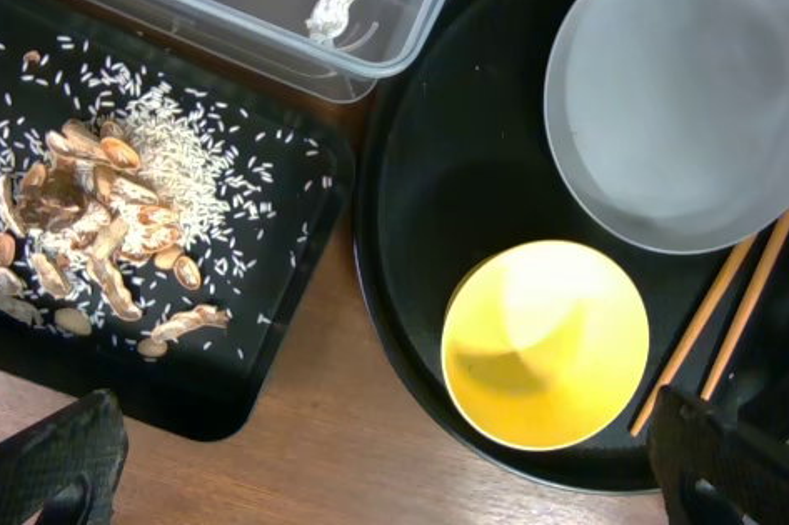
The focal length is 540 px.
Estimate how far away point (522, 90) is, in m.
0.332
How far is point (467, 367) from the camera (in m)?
0.336
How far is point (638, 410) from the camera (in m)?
0.362
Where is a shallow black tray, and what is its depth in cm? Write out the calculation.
Position in the image: (187, 392)
Endpoints: (6, 370), (146, 43)
Apparent size = √((146 − 6)² + (370 − 43)²) = 356 px
Actual size ≈ 19.5 cm
Distance = focal length × actual size ÷ apparent size = 540 × 19.5 ÷ 356 = 29.6 cm
